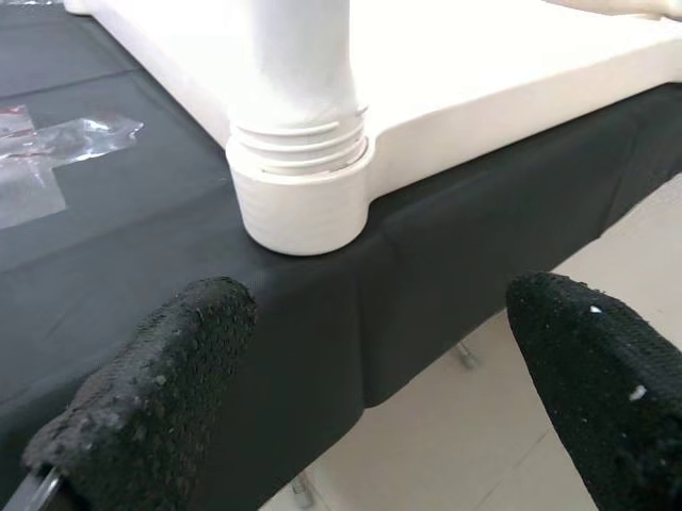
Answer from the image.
[INFO] depth of the spot at pixel 266,268: 19 cm
[INFO] the spot at pixel 44,182 camera range: 23 cm
[INFO] the spot at pixel 38,191 camera range: 23 cm
[INFO] the spot at pixel 517,127 camera distance: 25 cm
[INFO] the spot at pixel 427,106 to the spot at pixel 650,376 dist: 17 cm
[INFO] viewer distance to the spot at pixel 650,376: 6 cm
